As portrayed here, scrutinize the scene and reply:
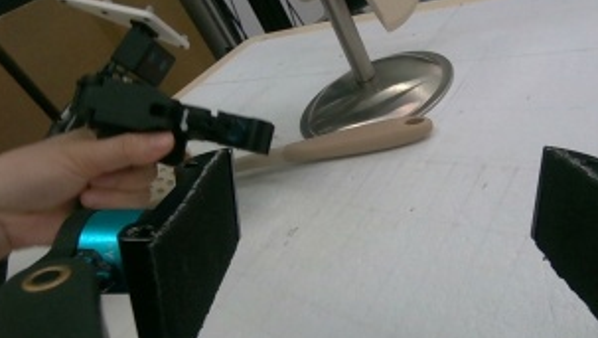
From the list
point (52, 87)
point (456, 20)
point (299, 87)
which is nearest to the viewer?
point (456, 20)

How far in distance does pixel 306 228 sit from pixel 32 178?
6.90 inches

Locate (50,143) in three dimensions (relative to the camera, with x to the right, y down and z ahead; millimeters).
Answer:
(-163, -17, 299)

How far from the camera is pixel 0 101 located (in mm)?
1785

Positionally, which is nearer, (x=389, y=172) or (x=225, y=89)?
(x=389, y=172)

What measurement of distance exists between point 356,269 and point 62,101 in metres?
1.97

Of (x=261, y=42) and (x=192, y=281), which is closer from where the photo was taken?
(x=192, y=281)

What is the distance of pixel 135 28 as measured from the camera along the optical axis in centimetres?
31.6

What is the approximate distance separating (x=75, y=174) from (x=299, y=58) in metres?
0.34

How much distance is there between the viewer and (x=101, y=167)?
0.29m

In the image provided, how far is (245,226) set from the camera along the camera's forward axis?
0.32 meters

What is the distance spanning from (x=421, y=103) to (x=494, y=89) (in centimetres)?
5.5

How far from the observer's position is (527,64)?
1.024ft

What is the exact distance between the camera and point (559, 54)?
0.987 ft

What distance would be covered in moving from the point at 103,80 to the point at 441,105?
0.24m

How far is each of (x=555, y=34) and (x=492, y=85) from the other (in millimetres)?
78

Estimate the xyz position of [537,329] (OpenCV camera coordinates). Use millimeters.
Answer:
(97, 65, 166)

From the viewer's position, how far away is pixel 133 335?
0.29m

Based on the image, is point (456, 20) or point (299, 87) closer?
point (456, 20)

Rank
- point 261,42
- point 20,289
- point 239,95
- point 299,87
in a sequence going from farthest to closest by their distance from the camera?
point 261,42
point 239,95
point 299,87
point 20,289

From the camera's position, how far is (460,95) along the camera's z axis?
12.69 inches

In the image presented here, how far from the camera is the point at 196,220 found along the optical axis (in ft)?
0.27

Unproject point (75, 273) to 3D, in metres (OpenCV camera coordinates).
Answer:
(-0.032, 0.015, 0.065)
